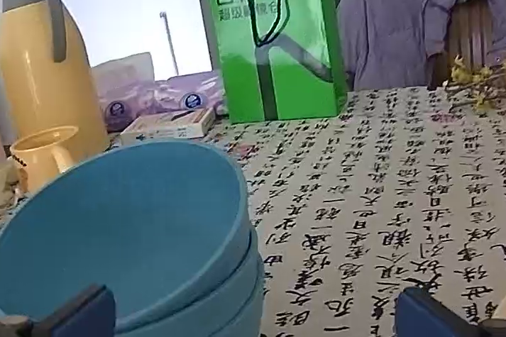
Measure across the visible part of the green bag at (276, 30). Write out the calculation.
Real span ≈ 17.5 cm
Opposite edges: (217, 40), (336, 21)
Span in pixels = √((336 − 217)² + (40 − 21)²) = 121 px
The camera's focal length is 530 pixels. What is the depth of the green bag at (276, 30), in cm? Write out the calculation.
Distance = focal length × real span / span in pixels = 530 × 17.5 / 121 = 76.7 cm
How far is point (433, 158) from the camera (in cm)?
54.7
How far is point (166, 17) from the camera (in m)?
2.985
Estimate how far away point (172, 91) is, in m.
0.852
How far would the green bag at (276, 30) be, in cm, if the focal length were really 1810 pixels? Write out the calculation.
Distance = focal length × real span / span in pixels = 1810 × 17.5 / 121 = 261.8 cm
